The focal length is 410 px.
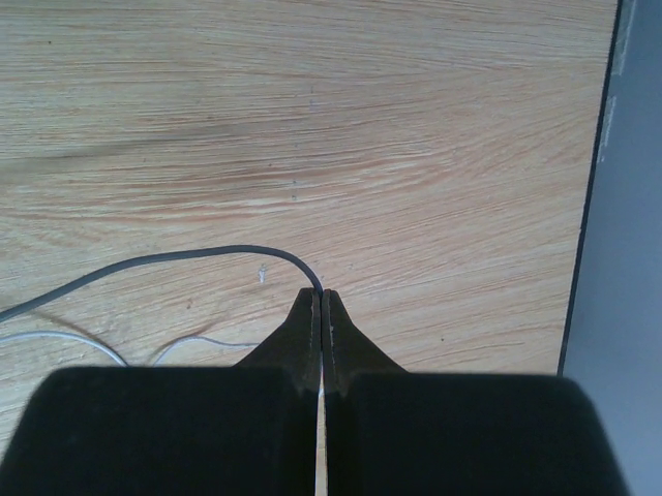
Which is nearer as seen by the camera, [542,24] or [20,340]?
[20,340]

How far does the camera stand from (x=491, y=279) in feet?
0.878

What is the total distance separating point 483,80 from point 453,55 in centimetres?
2.4

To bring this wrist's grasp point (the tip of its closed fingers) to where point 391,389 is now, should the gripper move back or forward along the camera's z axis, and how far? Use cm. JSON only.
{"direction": "back", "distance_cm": 11.7}

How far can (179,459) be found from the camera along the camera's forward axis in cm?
2.9

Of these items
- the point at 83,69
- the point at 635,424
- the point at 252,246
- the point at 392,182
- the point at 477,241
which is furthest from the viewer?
the point at 635,424

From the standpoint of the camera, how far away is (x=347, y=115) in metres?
0.190

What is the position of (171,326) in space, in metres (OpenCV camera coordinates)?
(-0.074, 0.035, 0.185)

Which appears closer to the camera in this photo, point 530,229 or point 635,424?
point 530,229

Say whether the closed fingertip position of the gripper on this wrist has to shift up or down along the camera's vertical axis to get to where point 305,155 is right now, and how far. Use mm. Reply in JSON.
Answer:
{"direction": "up", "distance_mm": 62}

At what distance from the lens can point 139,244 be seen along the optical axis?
0.553 feet

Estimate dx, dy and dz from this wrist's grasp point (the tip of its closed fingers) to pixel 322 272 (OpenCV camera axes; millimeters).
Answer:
(0, -7, 62)

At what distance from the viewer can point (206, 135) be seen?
0.167 metres

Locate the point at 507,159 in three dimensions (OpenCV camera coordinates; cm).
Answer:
(10.4, -5.4, 24.1)

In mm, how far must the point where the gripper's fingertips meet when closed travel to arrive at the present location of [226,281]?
61

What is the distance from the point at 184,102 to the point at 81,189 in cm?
5.2

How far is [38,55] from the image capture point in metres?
0.136

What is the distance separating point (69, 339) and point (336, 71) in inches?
6.40

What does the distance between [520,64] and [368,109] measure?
99mm

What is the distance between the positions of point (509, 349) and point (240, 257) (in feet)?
0.715

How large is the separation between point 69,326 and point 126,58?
0.358 ft

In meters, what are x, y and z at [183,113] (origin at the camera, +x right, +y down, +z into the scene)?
(-0.060, -0.055, 0.161)

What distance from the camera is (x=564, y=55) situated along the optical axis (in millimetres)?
234

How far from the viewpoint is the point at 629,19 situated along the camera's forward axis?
27.3 cm

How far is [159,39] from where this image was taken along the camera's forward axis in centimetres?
15.0

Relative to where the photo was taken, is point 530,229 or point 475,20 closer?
point 475,20

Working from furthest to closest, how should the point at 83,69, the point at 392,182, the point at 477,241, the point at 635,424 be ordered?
the point at 635,424
the point at 477,241
the point at 392,182
the point at 83,69
